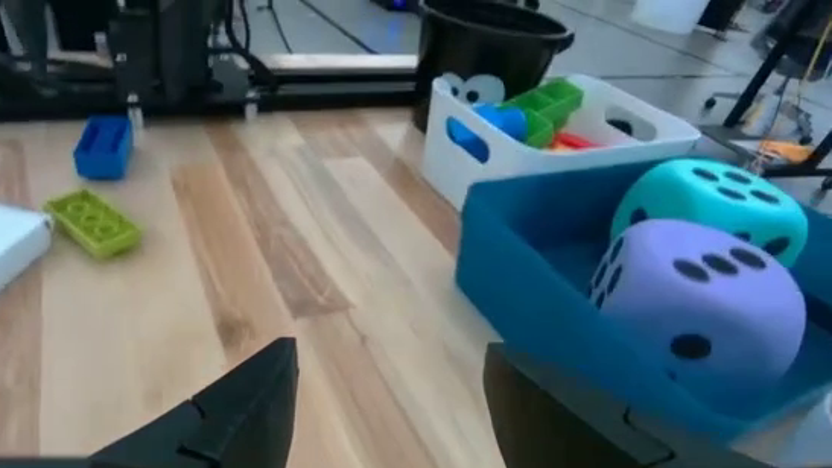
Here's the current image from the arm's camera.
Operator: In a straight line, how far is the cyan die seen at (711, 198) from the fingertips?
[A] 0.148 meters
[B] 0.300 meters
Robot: [B] 0.300 meters
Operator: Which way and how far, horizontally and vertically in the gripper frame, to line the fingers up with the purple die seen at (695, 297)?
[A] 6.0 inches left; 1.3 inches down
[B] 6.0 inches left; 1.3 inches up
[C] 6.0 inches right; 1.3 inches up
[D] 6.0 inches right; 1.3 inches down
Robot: [D] 6.0 inches right; 1.3 inches down
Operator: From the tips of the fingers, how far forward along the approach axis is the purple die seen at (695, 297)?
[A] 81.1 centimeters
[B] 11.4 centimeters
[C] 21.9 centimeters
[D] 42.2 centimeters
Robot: [B] 11.4 centimeters
